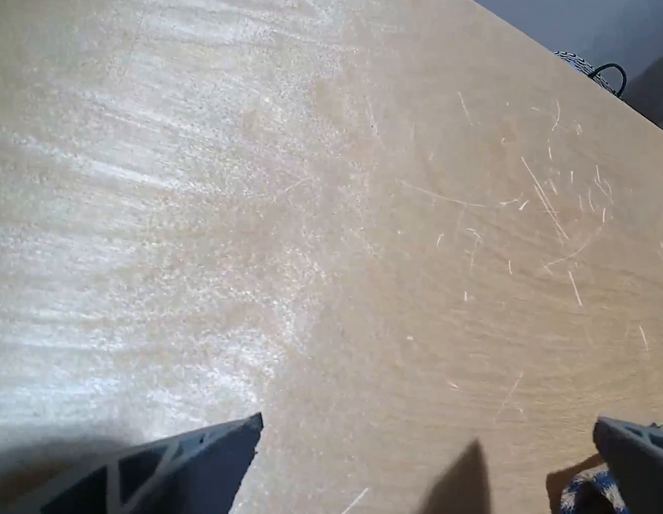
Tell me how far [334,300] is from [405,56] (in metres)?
0.134

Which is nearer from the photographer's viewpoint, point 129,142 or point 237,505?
point 237,505

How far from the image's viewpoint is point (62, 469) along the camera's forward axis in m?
0.105

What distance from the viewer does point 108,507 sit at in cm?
7.1

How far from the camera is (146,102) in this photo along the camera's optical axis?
155 millimetres

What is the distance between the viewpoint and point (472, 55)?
10.05 inches

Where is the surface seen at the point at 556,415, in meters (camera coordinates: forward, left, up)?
(0.171, -0.084, -0.060)

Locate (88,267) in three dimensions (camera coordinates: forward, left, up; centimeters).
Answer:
(12.8, 6.0, -0.2)

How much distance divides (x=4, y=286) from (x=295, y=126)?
101 millimetres

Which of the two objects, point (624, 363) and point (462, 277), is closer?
point (462, 277)

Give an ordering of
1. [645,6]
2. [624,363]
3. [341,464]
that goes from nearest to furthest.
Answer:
[341,464], [624,363], [645,6]

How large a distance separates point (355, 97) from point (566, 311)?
12.7 cm

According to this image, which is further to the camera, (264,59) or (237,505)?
(264,59)

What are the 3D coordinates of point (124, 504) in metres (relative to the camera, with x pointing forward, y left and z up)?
(0.072, 0.031, -0.036)

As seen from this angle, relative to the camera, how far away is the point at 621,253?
9.57 inches

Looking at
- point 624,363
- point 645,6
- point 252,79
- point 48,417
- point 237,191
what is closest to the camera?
point 48,417

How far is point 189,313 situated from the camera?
5.24 inches

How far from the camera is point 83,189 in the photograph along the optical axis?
136mm

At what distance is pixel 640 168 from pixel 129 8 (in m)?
0.307

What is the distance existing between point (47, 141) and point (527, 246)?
178 mm

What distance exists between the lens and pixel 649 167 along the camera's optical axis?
0.310 metres

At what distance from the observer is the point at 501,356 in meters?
0.173

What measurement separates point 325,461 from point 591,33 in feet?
5.995
